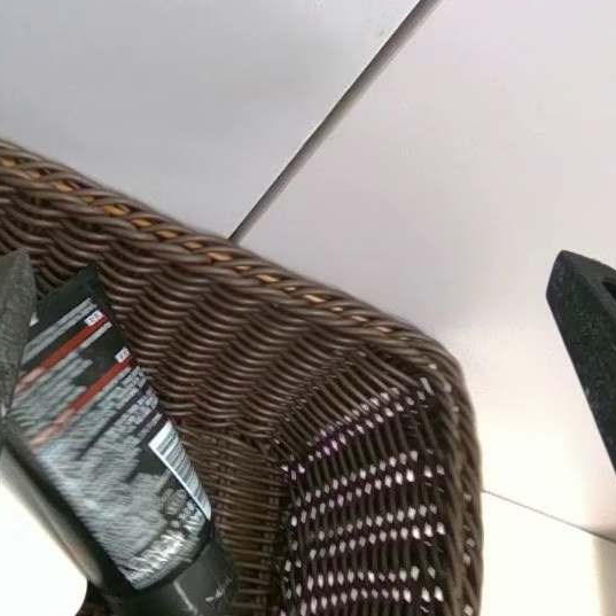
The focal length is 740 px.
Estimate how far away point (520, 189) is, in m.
0.239
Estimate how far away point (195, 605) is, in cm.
26.9
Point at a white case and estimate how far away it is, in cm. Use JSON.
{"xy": [15, 569], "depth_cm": 24.8}
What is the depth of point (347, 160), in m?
0.244
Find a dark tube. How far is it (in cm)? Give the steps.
Location: (112, 454)
Edges: (34, 507), (178, 437)
Size in the image = √((178 - 34)² + (507 - 437)²) = 160 px
True size ≈ 5.7 cm
Distance from the camera = focal length · true size / size in the image = 740 · 5.7 / 160 = 26.4 cm
